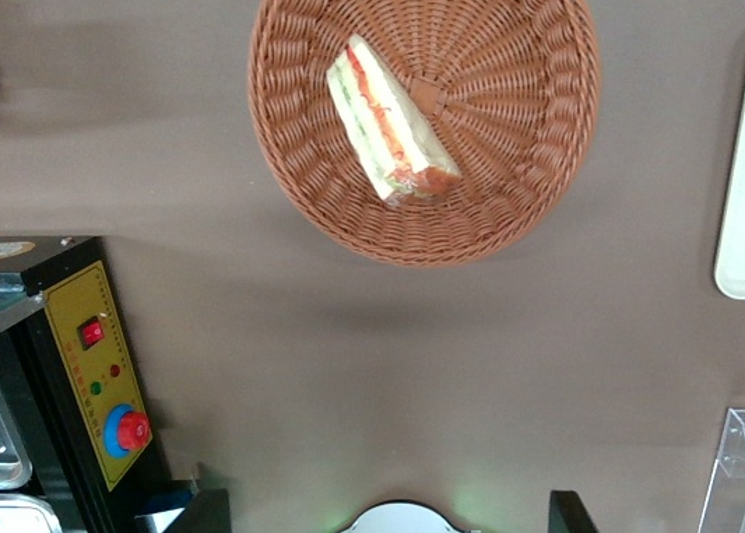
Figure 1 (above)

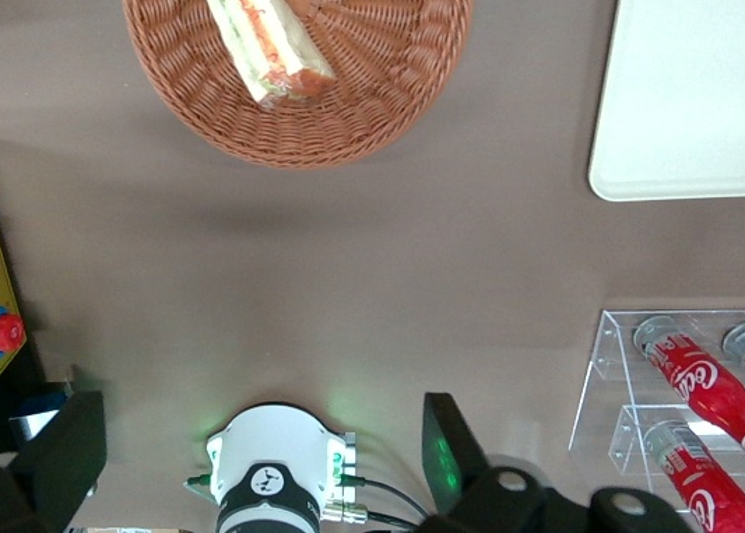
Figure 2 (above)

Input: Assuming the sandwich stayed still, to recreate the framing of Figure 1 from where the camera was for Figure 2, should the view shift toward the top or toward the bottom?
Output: toward the top
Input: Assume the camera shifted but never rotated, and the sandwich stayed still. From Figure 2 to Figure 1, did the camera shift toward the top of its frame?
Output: yes
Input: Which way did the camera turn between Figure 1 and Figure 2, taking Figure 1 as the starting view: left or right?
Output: right
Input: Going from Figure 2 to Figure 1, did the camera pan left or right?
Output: left
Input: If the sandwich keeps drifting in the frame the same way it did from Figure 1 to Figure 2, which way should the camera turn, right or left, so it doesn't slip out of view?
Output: left
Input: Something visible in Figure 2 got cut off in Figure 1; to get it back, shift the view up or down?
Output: down
